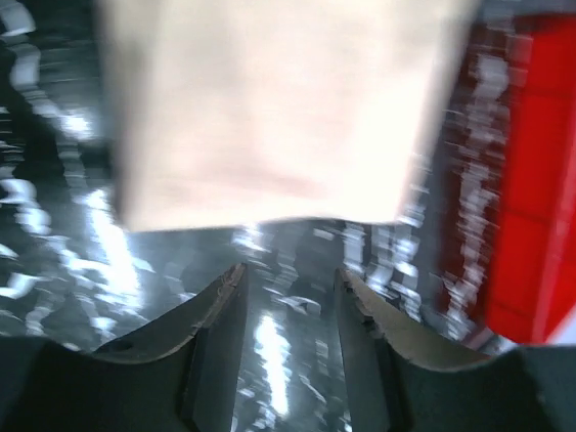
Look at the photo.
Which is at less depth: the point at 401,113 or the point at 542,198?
point at 401,113

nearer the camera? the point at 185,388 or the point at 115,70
point at 185,388

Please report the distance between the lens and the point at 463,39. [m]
0.363

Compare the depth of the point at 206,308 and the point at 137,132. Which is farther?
point at 137,132

